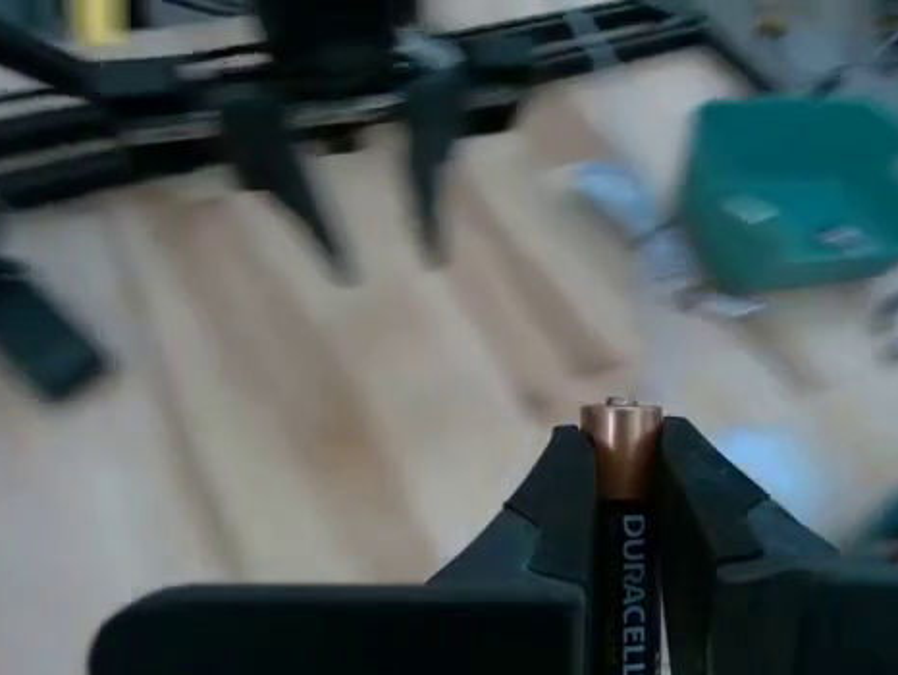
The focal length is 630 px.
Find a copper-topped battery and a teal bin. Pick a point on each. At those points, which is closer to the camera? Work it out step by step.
Copper-topped battery: pixel (619, 423), depth ~ 9.4 cm
Teal bin: pixel (821, 193), depth ~ 56.8 cm
Comparison: 9.4 < 56.8
Answer: copper-topped battery
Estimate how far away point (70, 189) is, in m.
0.429
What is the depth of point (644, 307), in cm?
46.4
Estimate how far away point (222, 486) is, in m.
0.343
